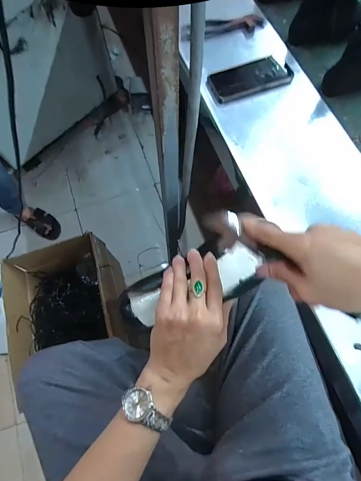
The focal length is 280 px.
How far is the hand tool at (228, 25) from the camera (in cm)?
65.4
